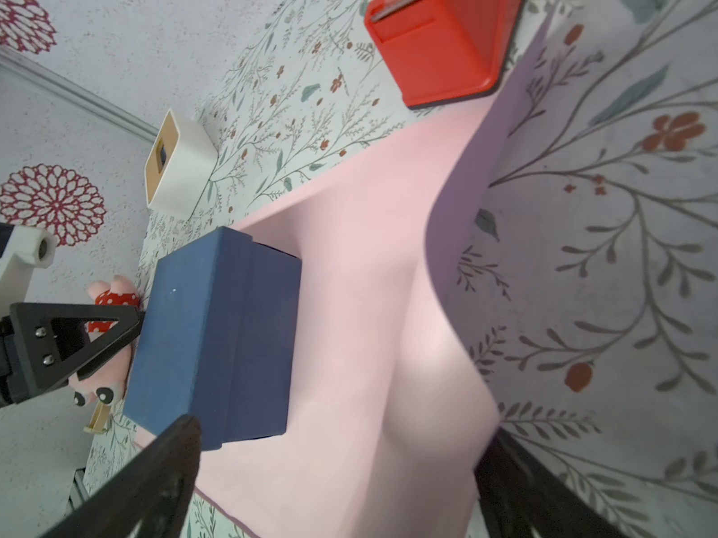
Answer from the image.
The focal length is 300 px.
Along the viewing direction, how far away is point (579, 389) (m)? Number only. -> 0.125
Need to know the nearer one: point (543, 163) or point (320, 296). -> point (543, 163)
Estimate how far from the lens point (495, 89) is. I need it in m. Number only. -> 0.175
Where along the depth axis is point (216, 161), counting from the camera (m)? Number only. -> 0.459
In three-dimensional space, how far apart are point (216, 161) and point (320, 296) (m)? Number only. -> 0.352
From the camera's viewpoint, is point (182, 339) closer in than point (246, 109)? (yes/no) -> Yes
